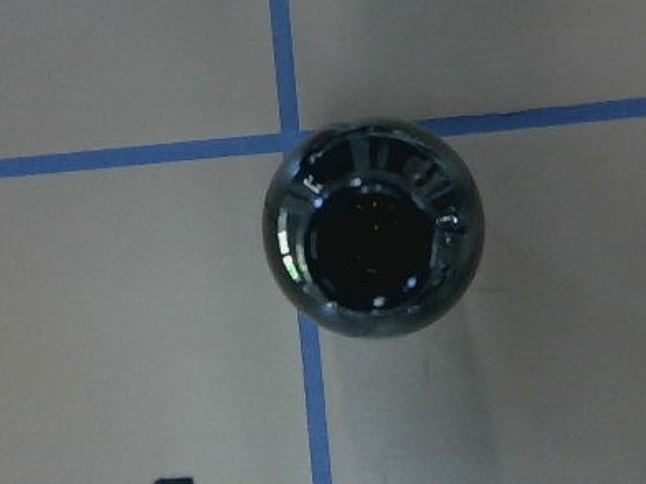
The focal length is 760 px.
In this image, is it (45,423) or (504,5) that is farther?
(45,423)

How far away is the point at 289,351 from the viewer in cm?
40.4

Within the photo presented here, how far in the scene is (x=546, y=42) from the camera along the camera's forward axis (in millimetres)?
386

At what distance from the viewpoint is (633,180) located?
386mm

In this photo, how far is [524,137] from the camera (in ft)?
1.277

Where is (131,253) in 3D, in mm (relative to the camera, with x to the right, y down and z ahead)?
(-100, 6, 408)

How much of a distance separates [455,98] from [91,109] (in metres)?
0.190

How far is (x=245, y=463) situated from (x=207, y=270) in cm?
10.3

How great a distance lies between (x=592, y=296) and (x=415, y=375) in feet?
0.330

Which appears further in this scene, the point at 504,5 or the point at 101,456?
the point at 101,456

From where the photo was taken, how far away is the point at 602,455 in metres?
0.393

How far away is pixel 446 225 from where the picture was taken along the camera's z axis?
0.240 m

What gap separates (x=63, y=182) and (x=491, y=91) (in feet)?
0.751

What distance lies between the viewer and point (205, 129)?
15.84 inches

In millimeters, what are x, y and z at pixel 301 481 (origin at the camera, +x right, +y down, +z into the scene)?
(-11, 125, 406)

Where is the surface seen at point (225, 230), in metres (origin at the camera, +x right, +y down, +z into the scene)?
(-0.051, -0.006, 0.404)

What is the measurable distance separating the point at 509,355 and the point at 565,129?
0.121 metres

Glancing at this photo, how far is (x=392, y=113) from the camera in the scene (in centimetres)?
39.4

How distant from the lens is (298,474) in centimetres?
40.6

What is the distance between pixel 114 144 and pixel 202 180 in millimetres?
50

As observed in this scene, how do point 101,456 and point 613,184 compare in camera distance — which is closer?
point 613,184
